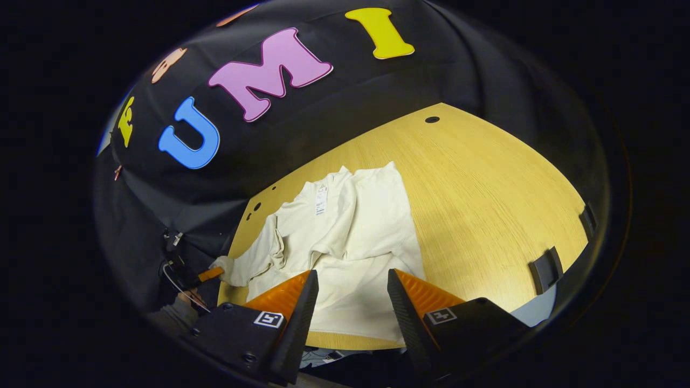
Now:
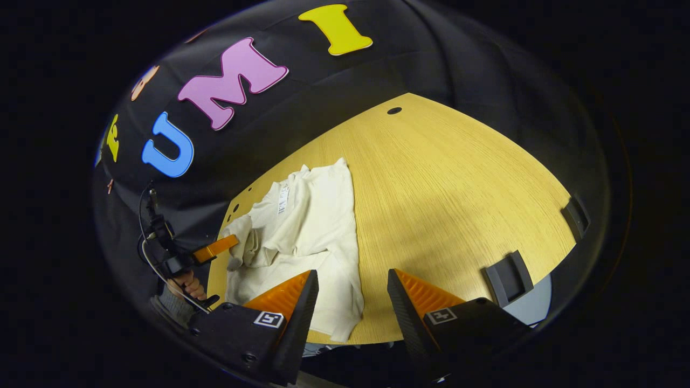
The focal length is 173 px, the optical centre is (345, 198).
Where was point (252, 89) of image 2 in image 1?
[293, 82]
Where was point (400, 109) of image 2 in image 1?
[437, 118]
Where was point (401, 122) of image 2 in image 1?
[442, 131]
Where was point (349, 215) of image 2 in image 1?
[407, 219]
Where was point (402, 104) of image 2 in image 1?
[439, 114]
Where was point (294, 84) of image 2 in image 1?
[336, 83]
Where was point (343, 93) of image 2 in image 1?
[382, 97]
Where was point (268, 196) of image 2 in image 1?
[301, 196]
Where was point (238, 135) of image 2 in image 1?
[271, 129]
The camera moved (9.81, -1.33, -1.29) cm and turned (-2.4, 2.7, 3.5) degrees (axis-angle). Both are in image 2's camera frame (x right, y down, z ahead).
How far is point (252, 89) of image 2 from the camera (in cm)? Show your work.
Same point in image 1: (293, 82)
Lens distortion: too large to triangulate
Depth ~ 41.0 cm
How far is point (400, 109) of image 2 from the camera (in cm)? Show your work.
Same point in image 1: (437, 118)
Lens distortion: too large to triangulate
Depth ~ 51.6 cm
